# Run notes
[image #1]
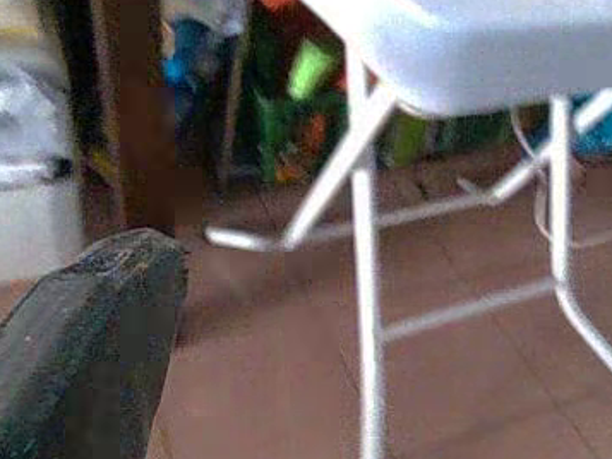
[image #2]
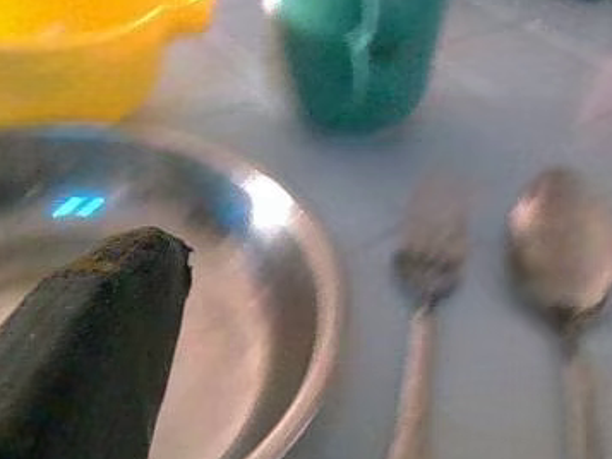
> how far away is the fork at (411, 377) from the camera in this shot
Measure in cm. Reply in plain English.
Somewhere near 20.5cm.
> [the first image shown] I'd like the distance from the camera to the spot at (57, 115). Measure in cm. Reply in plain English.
The camera is 104.3cm from the spot at (57, 115).
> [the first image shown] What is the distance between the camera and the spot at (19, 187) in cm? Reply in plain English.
About 100.1cm from the camera.
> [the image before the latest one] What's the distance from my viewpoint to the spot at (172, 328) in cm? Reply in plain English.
Roughly 9.9cm.
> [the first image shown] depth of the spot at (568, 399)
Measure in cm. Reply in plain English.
About 106.0cm.
